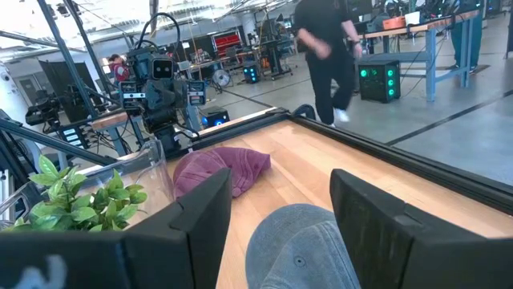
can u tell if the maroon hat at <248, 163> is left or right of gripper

From the hand's current position, the maroon hat at <248, 163> is to the left.

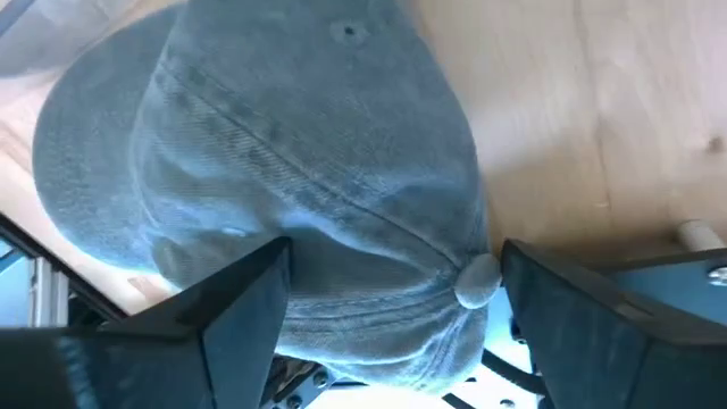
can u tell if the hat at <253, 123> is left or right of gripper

From the hand's current position, the hat at <253, 123> is to the left.

